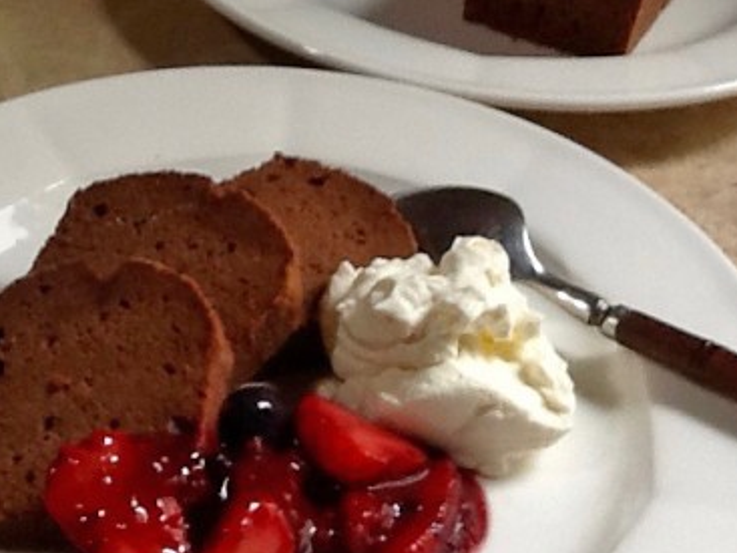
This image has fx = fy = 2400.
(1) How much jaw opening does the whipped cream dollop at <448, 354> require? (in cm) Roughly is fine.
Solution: 7 centimeters
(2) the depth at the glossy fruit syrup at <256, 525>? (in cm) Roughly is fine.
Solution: 54 centimeters
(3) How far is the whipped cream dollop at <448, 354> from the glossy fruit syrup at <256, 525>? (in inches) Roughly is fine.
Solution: 3 inches
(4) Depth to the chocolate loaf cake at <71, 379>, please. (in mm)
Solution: 582 millimeters
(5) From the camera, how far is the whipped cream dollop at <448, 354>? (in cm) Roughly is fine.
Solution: 58 centimeters
